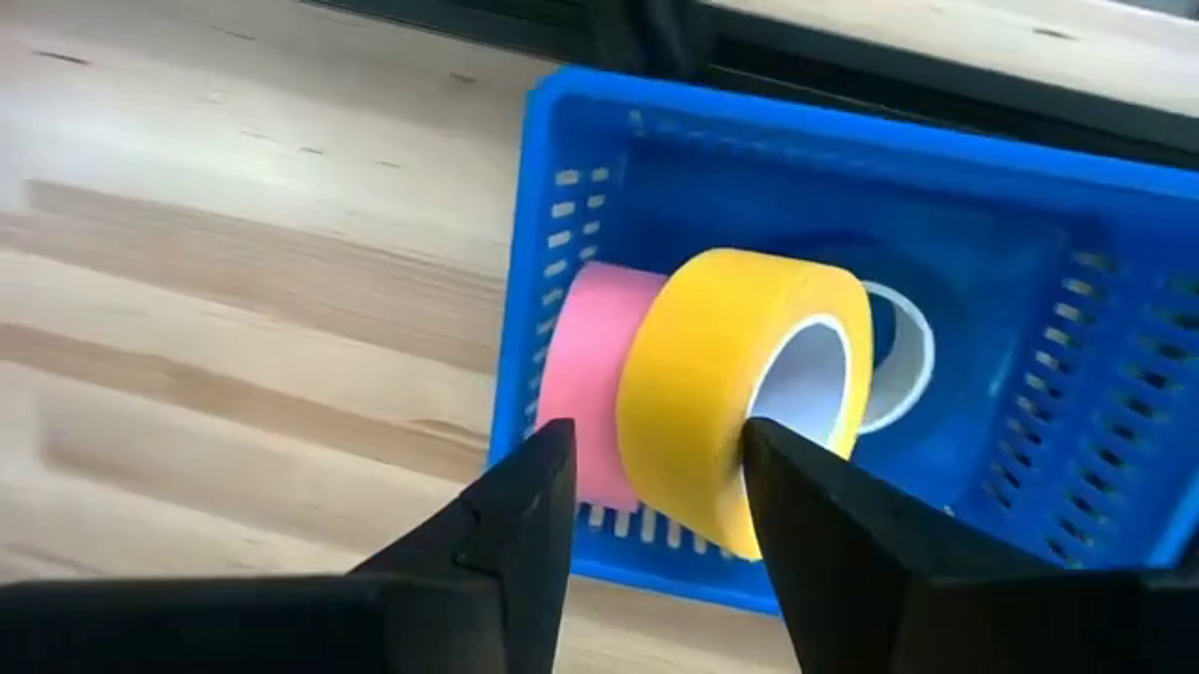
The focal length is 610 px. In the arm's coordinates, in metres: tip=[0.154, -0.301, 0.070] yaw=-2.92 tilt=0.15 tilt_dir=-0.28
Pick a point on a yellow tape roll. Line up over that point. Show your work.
Yellow tape roll: pixel (752, 345)
Going straight down, the gripper lands at: (669, 439)
Error right in the picture ≈ 0.013 m
Error up in the picture ≈ 0.018 m
Picture right, in the arm's axes = (cos(yaw), sin(yaw)) = (cos(-2.92), sin(-2.92)) = (-0.976, -0.220)
Picture up, in the arm's axes = (-sin(yaw), cos(yaw)) = (0.220, -0.976)
Move = error right × picture right + error up × picture up = 0.013 × (-0.976, -0.220) + 0.018 × (0.220, -0.976) = (-0.009, -0.020) m
Goal = tip + move = (0.154, -0.301) + (-0.009, -0.020) = (0.145, -0.321) m
Distance to move = √((-0.009)² + (-0.020)²) = 0.022 m
Lined up to begin with (within 0.02 m)? 0.022 ≥ 0.02, so no
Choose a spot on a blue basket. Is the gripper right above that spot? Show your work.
Blue basket: pixel (1035, 240)
Going straight down, the gripper lands at: (669, 439)
Error right in the picture ≈ 0.094 m
Error up in the picture ≈ 0.028 m
Picture right, in the arm's axes = (cos(yaw), sin(yaw)) = (cos(-2.92), sin(-2.92)) = (-0.976, -0.220)
Picture up, in the arm's axes = (-sin(yaw), cos(yaw)) = (0.220, -0.976)
Move = error right × picture right + error up × picture up = 0.094 × (-0.976, -0.220) + 0.028 × (0.220, -0.976) = (-0.086, -0.048) m
Goal = tip + move = (0.154, -0.301) + (-0.086, -0.048) = (0.068, -0.349) m
Distance to move = √((-0.086)² + (-0.048)²) = 0.098 m
Lined up (within 0.02 m)? 0.098 ≥ 0.02, so no
